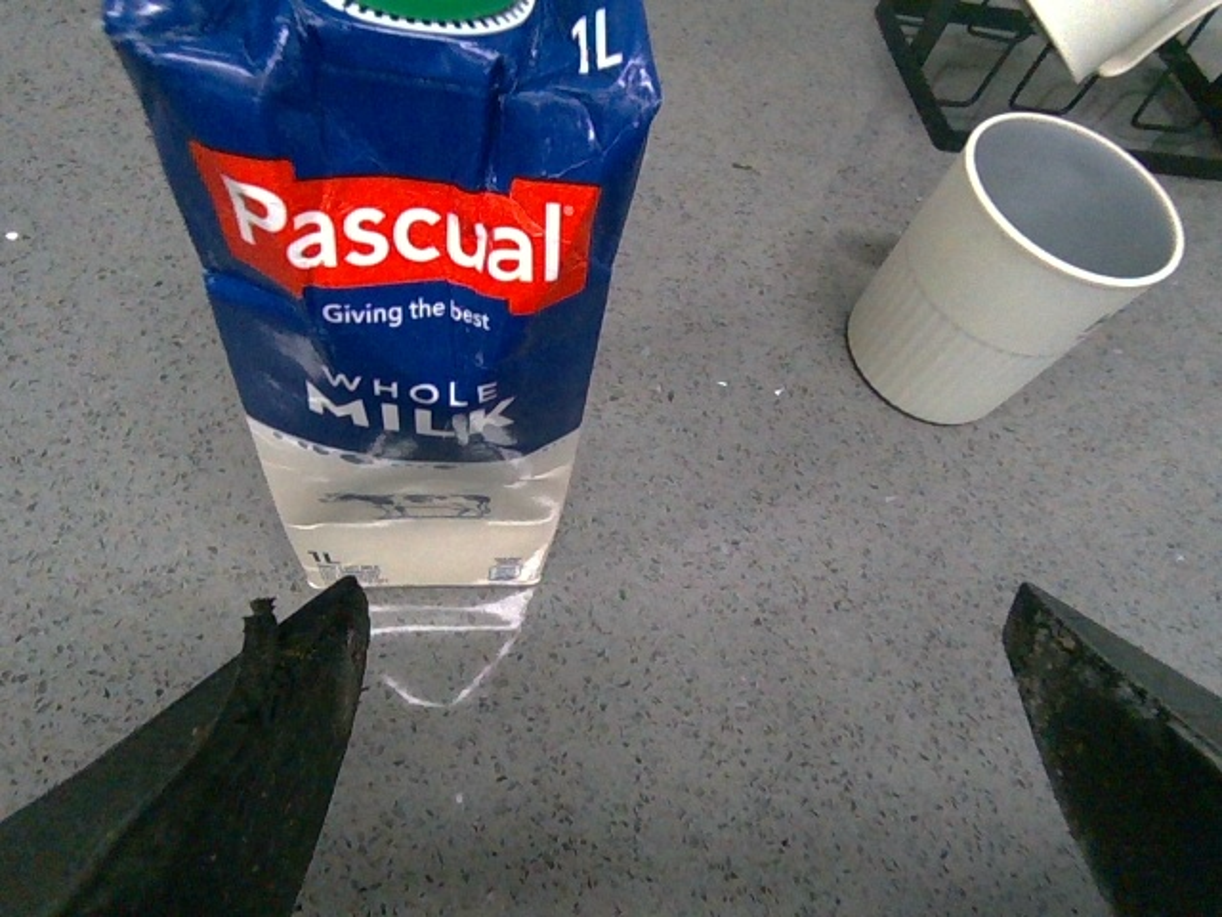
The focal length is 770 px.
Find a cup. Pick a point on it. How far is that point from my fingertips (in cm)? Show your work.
Where the fingertips would meet: pixel (687, 610), depth: about 10.2 cm
Cup: pixel (1016, 300), depth: about 26.1 cm
Forward = object depth - fingertip depth = 26.1 - 10.2 = 15.9 cm
Right of the fingertips: about 13.0 cm
Down from the fingertips: about -7.7 cm
Distance = sqrt(forward^2 + right^2 + down^2) = sqrt(15.9^2 + 13.0^2 + (-7.7)^2) = 21.9 cm
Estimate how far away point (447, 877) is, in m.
0.211
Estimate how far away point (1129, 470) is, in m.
0.340
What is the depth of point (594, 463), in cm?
28.4
